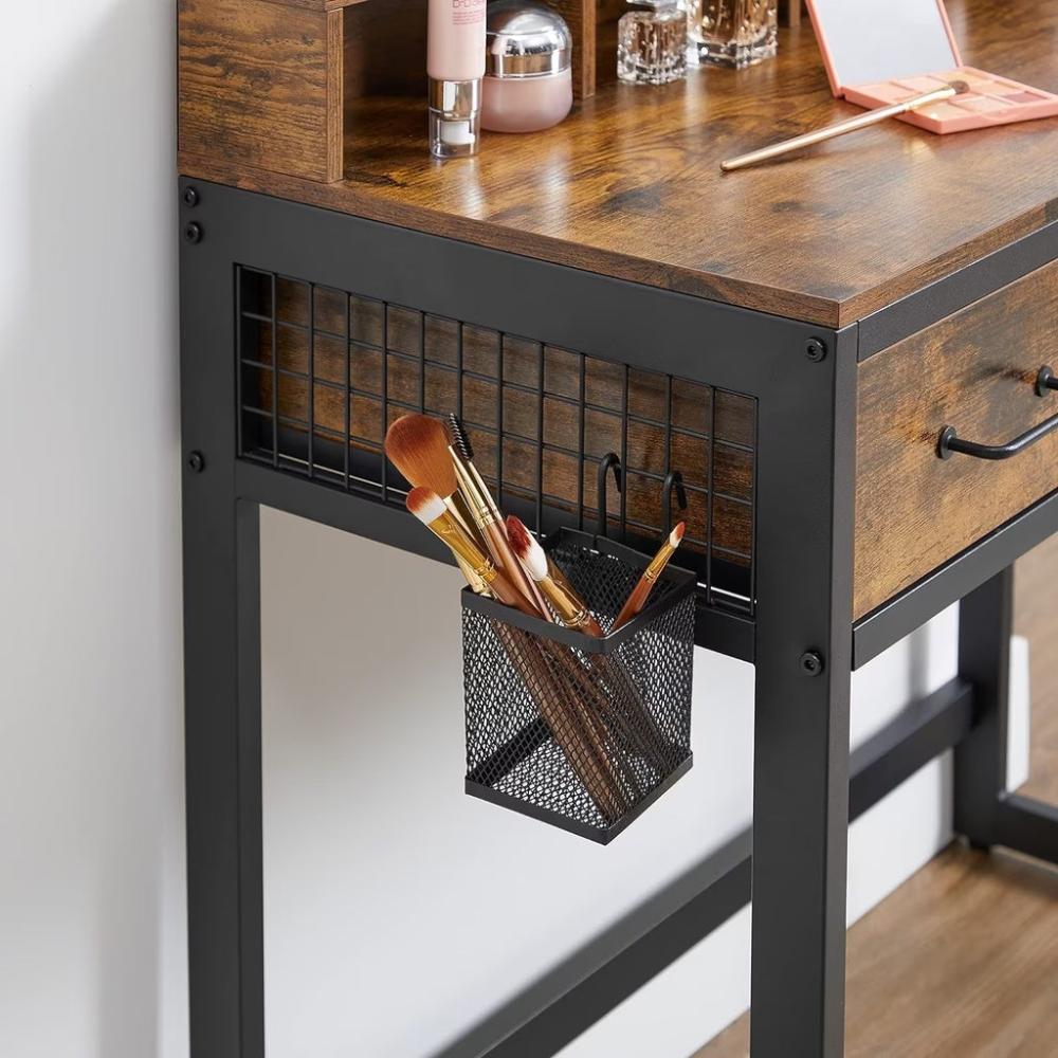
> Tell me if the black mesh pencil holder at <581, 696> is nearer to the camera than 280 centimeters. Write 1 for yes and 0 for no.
1
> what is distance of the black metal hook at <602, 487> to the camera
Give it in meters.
1.254 meters
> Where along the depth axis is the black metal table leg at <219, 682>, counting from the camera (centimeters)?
143.4 centimeters
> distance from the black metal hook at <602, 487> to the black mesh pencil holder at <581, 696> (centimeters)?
9.3 centimeters
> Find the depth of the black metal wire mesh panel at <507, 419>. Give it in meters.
1.299 meters
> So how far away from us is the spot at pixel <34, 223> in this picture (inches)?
52.0 inches
